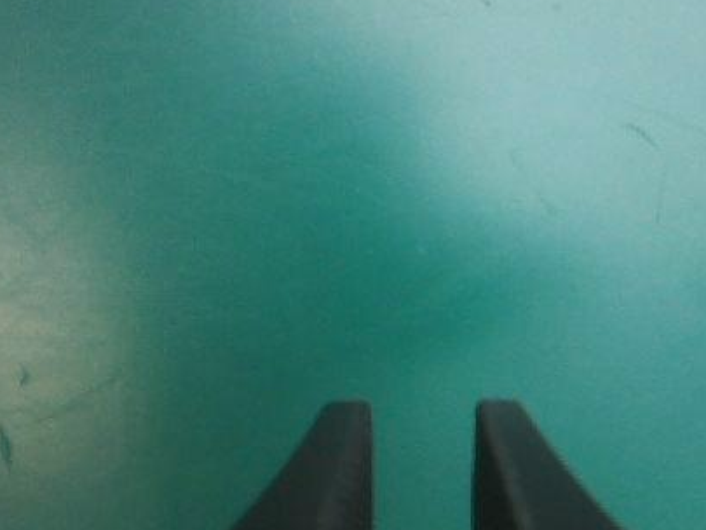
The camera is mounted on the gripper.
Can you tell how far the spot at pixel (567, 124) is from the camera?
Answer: 0.176 metres
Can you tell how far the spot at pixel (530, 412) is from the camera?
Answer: 0.189 metres
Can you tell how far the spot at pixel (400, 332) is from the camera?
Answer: 0.186 metres
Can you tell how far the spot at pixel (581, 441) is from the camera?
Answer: 0.190 metres
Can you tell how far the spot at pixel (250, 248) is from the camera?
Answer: 0.183 metres
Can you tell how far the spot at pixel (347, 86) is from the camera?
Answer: 0.176 metres
